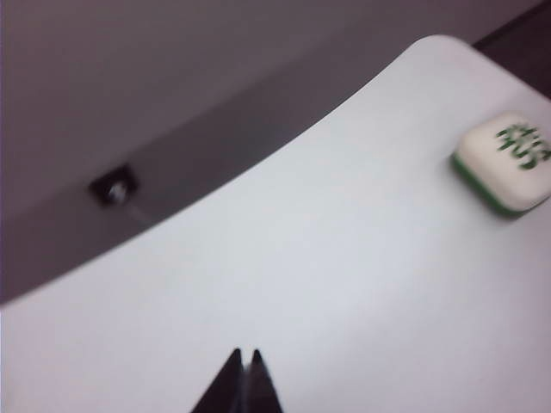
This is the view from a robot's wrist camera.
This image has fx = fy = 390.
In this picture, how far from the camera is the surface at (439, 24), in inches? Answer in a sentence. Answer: In this image, the depth of the surface at (439, 24) is roughly 49.0 in.
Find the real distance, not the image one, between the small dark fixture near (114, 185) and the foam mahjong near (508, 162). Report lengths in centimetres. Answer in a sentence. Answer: The straight-line distance between the small dark fixture near (114, 185) and the foam mahjong near (508, 162) is 78.0 cm.
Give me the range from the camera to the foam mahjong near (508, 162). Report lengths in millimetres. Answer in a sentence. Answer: The distance from the camera to the foam mahjong near (508, 162) is 412 mm.
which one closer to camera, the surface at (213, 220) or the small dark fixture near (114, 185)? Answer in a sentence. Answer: Of the two, the surface at (213, 220) and the small dark fixture near (114, 185), the one nearest the camera is the surface at (213, 220).
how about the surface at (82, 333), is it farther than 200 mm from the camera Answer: yes
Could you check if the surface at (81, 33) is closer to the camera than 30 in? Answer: yes
